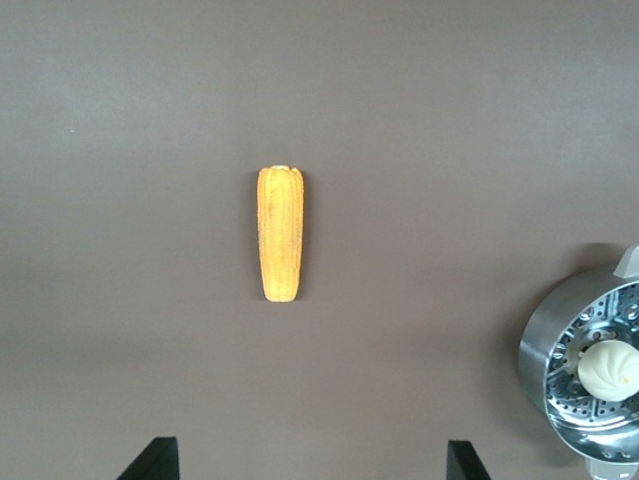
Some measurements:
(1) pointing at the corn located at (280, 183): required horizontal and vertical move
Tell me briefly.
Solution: Go 5.8 centimetres left and 13.0 centimetres up.
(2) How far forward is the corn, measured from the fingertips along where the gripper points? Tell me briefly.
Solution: Around 34.6 centimetres to go.
